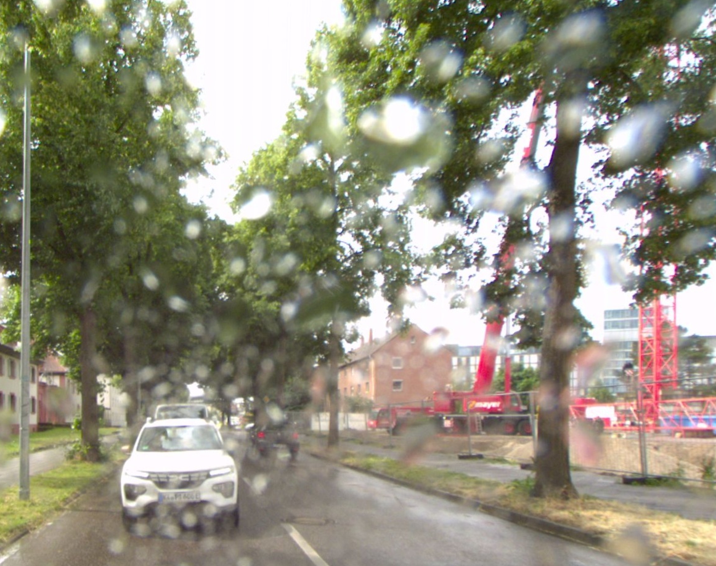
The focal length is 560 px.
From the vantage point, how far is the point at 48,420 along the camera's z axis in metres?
51.1

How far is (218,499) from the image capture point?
20.7 ft

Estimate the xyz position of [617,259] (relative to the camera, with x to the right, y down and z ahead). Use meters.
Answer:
(4.23, -0.22, 11.96)

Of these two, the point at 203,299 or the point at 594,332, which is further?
the point at 203,299

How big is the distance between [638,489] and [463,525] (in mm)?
4831

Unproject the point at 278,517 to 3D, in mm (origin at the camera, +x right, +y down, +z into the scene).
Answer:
(-1158, 3603, 8394)

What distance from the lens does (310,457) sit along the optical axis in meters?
22.3

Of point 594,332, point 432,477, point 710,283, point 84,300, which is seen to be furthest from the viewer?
point 84,300

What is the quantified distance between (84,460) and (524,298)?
11.5 metres

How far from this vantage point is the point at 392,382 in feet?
233

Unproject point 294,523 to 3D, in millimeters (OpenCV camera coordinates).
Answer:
(-861, 3506, 7967)

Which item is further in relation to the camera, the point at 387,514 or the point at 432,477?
the point at 432,477

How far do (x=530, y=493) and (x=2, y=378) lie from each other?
4199 cm

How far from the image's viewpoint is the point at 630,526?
26.7 feet

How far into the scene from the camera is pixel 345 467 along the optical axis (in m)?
17.4

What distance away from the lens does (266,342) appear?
3697 cm

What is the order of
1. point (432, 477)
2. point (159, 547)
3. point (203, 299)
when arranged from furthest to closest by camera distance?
point (203, 299)
point (432, 477)
point (159, 547)

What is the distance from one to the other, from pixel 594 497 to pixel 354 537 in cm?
557

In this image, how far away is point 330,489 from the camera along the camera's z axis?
40.2 ft

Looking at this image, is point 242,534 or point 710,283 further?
point 710,283

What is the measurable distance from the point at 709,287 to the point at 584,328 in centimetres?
175

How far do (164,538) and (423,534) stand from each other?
3.55 metres

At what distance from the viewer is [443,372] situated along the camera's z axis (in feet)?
240
